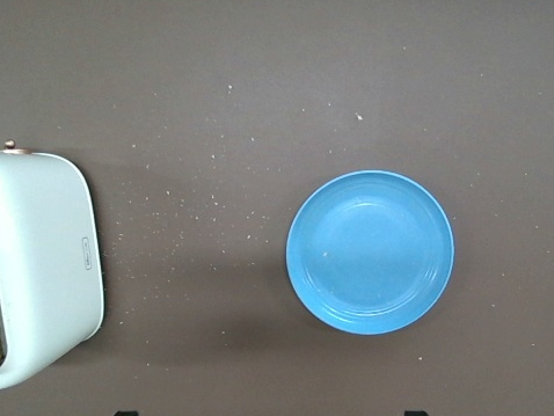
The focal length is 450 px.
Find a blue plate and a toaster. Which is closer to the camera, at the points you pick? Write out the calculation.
Blue plate: pixel (370, 253), depth ~ 55.0 cm
Toaster: pixel (42, 257), depth ~ 42.7 cm
Compare the depths: 42.7 < 55.0
Closer to the camera: toaster
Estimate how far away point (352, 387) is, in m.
0.588
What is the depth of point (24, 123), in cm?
52.8
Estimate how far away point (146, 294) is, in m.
0.566
